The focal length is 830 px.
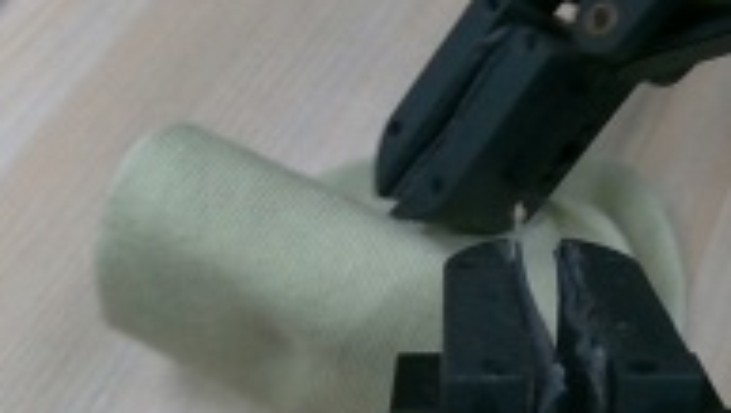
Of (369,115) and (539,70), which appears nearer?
(539,70)

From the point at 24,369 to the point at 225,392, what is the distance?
0.130 ft

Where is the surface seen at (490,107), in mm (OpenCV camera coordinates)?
(20, -15, 127)

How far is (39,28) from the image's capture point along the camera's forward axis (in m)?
0.205

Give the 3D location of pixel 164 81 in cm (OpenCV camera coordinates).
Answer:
(-4.4, -2.8, 19.4)

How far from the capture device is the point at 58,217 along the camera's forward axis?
0.181 metres

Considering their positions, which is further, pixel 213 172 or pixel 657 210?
pixel 657 210

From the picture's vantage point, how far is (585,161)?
0.566ft

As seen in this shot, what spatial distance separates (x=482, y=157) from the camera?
0.128 meters

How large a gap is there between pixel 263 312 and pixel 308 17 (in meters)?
0.089

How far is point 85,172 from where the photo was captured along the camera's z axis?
7.30 inches

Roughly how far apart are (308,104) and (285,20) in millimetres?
24

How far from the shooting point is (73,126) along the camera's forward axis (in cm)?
19.1

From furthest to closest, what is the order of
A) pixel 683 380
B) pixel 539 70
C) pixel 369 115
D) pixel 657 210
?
1. pixel 369 115
2. pixel 657 210
3. pixel 539 70
4. pixel 683 380

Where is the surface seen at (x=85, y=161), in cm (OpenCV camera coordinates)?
(-5.9, -0.9, 18.7)

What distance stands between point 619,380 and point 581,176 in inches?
4.49

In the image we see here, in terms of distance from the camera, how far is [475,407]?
0.066m

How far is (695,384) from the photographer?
0.061m

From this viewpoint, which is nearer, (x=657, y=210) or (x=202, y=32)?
(x=657, y=210)

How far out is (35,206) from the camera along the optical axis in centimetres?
18.3

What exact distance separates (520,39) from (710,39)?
0.092 feet

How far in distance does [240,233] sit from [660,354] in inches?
3.17

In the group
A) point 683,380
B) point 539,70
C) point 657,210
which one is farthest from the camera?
point 657,210
